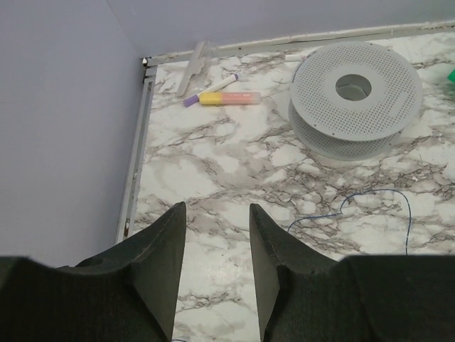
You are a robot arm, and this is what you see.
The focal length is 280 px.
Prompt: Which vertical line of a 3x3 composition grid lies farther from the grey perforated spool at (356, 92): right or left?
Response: Left.

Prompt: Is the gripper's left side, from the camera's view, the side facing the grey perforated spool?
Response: No.

